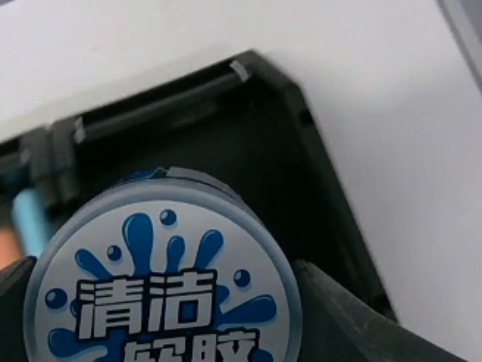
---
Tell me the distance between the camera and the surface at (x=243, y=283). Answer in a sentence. I'd say 128 mm.
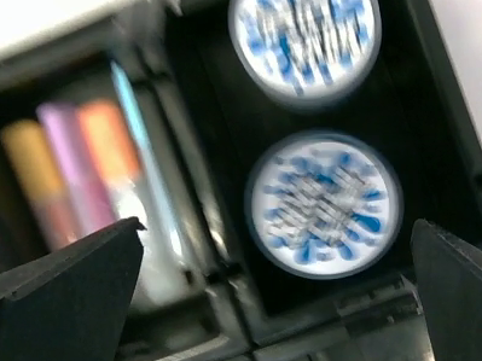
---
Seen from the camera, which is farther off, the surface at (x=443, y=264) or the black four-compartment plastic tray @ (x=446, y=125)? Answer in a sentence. The black four-compartment plastic tray @ (x=446, y=125) is farther.
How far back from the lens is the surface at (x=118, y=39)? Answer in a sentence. It's roughly 222 mm from the lens.
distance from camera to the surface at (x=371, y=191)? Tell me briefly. Maybe 201 mm.
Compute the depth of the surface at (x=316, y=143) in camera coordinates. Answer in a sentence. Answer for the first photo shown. It's roughly 271 mm from the lens.
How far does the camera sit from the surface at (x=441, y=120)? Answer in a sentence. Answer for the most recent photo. The camera is 196 mm from the surface at (x=441, y=120).
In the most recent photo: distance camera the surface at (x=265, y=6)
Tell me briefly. Close to 202 mm.
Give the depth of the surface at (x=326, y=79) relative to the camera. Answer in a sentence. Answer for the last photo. The surface at (x=326, y=79) sits about 200 mm away.
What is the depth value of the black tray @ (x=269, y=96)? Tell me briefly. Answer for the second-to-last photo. Somewhere near 297 mm.
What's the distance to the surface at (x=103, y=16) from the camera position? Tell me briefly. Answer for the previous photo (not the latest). 351 mm or so.
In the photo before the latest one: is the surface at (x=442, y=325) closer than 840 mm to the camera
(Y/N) Y.
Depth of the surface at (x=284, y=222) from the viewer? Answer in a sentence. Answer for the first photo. The camera is 336 mm from the surface at (x=284, y=222).
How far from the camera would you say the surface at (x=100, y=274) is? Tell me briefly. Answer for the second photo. Looks like 125 mm.
